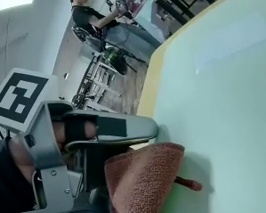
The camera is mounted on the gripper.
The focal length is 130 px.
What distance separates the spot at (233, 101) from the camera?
about 0.1 metres
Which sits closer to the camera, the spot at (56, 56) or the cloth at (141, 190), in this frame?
the cloth at (141, 190)
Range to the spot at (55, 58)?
about 4.5 metres
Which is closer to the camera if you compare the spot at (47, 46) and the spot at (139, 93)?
the spot at (139, 93)
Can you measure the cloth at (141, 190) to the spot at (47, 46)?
about 5.5 metres
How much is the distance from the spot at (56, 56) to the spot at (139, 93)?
about 3.8 metres
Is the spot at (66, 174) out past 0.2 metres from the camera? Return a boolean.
false
